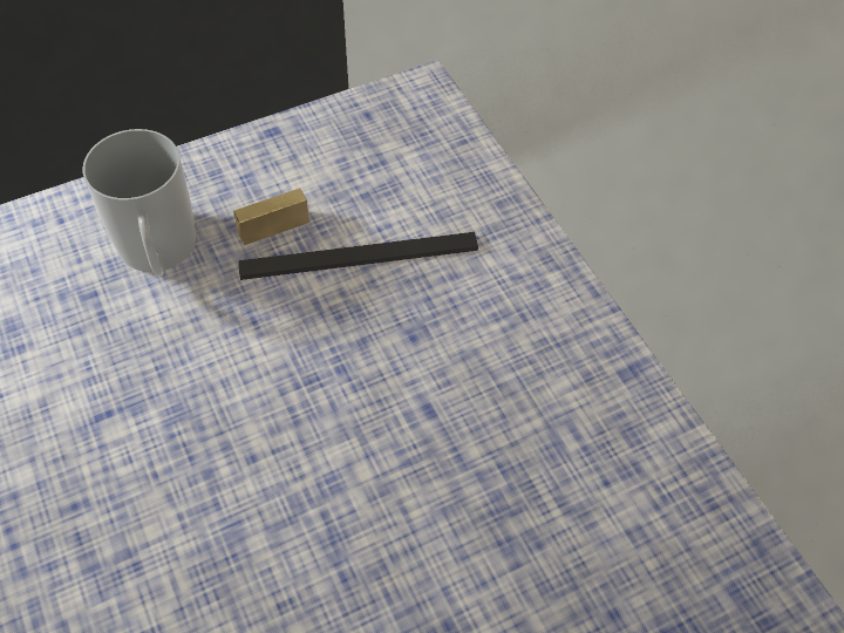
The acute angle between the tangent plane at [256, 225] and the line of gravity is 0°.
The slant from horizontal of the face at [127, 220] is 89°.
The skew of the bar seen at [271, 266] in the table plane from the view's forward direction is 80°.
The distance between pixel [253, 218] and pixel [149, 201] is 5 in.
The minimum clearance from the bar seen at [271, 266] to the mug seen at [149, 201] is 2 in.
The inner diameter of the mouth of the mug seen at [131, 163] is 4 in.
